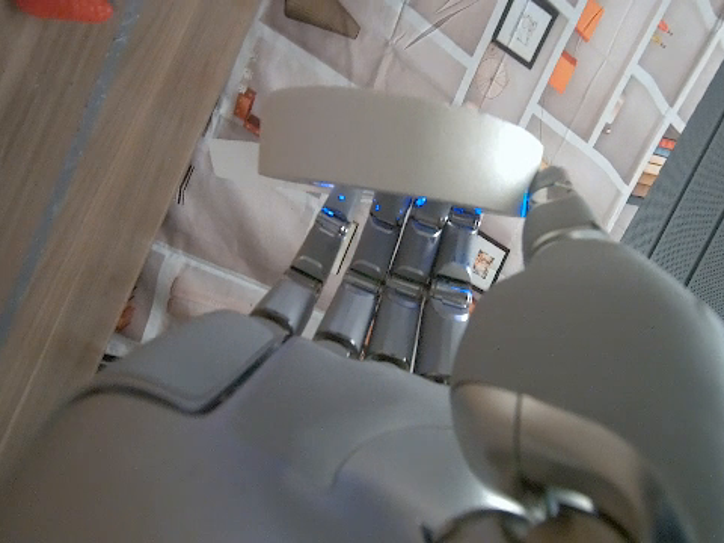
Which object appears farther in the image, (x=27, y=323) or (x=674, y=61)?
(x=674, y=61)

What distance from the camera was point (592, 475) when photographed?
0.040 m

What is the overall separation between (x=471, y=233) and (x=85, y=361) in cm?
65.0

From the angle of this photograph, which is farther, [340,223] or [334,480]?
[340,223]

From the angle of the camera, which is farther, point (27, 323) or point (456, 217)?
point (27, 323)

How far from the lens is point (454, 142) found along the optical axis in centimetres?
9.1

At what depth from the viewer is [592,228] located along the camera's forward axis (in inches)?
2.92

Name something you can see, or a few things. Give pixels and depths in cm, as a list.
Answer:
- roll (397, 144): 9.3 cm

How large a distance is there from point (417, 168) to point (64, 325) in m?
0.530

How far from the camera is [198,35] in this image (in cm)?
41.0

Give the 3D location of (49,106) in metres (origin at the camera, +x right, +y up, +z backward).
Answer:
(-0.227, 0.112, -0.283)

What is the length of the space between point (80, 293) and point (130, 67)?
0.866 feet

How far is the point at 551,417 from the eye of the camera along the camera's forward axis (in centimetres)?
4.3

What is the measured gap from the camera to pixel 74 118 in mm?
311

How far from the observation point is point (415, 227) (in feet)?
0.447

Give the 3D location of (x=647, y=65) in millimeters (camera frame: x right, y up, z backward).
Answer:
(568, 378, -610)

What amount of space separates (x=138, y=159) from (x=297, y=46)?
321 millimetres

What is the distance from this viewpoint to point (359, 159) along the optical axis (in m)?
0.096
